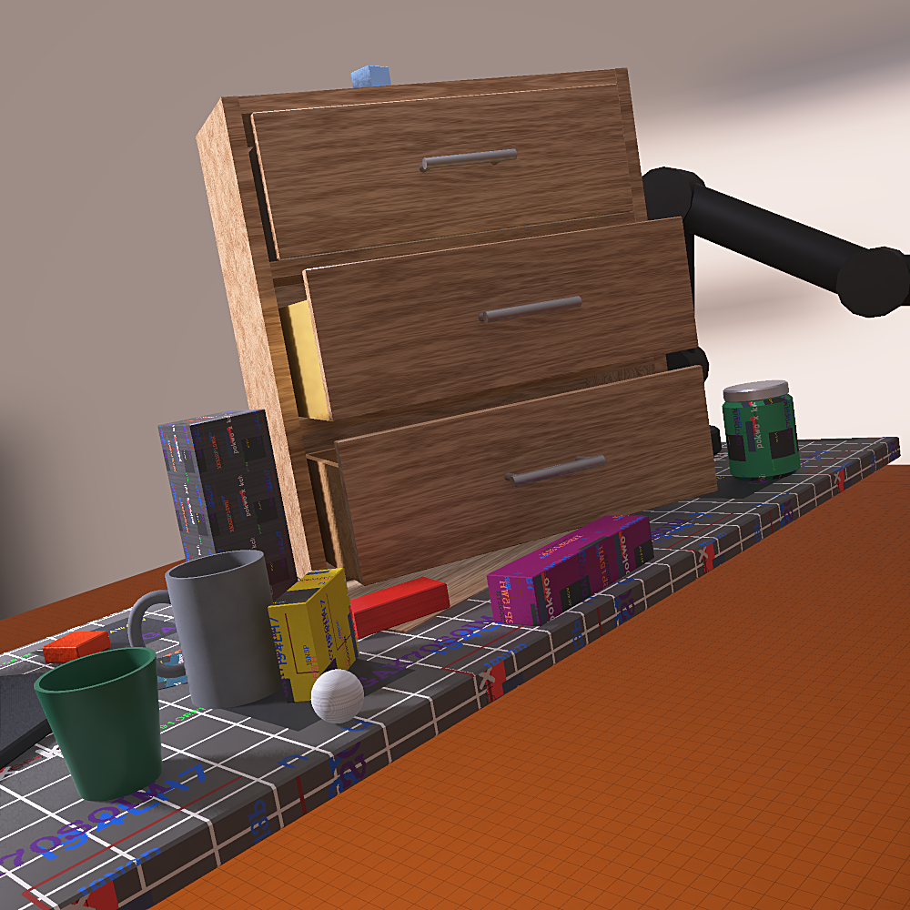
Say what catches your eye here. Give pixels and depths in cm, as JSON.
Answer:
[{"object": "cup", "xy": [106, 720], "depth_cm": 58.9}]

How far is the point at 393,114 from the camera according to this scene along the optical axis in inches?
39.11

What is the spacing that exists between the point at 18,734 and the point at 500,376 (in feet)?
1.710

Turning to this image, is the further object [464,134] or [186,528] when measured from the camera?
[464,134]

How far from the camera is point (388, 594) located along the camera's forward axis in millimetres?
861

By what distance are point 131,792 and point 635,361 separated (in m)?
0.740

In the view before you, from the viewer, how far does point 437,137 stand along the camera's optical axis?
1.013 metres

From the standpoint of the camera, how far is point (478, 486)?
0.962 m

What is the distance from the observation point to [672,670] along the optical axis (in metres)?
2.980

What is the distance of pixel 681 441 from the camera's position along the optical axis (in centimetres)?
105.1

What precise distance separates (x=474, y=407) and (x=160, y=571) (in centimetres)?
468.5

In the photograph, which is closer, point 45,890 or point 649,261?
point 45,890

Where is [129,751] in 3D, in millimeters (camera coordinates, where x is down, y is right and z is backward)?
(180, -198, -600)

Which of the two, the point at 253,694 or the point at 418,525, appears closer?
the point at 253,694

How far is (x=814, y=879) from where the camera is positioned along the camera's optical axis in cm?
187.6

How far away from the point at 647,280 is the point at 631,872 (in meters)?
1.422

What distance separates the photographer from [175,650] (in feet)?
2.913

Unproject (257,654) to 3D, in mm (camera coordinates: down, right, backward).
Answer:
(147, -145, -728)
